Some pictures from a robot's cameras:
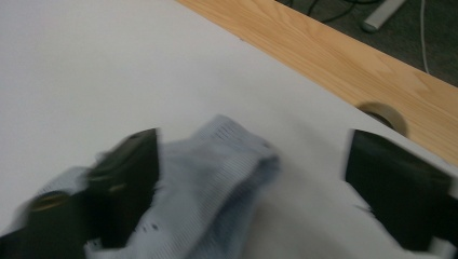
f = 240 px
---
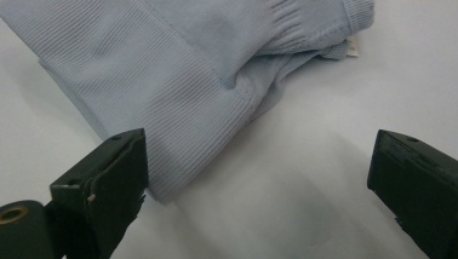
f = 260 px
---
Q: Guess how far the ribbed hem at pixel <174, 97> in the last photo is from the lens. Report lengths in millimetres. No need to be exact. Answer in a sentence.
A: It's roughly 126 mm from the lens.
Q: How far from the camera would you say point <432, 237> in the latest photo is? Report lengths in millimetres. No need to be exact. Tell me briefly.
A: 68 mm.
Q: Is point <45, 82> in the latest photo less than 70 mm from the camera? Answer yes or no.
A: no
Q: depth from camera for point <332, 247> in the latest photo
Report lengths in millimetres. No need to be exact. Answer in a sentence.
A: It's about 107 mm away.
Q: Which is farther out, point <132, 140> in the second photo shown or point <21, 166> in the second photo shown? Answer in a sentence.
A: That's point <21, 166> in the second photo shown.
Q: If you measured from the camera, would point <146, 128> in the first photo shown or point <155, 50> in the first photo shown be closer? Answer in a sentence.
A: Point <146, 128> in the first photo shown is closest.
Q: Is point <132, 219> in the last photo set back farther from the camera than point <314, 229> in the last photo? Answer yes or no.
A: no
